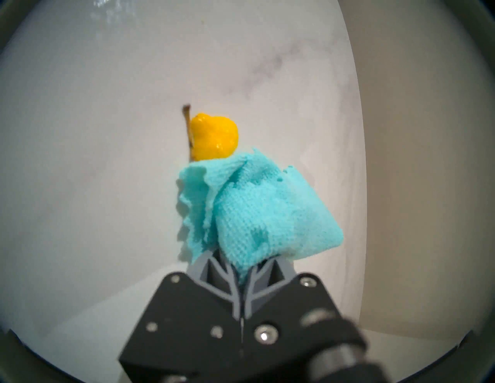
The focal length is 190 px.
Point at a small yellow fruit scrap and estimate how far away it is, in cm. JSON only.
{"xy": [213, 136], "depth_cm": 9.6}
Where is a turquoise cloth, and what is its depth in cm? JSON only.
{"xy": [256, 210], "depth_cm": 9.2}
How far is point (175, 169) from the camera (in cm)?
9.0
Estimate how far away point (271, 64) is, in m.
0.157
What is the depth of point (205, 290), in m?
0.065
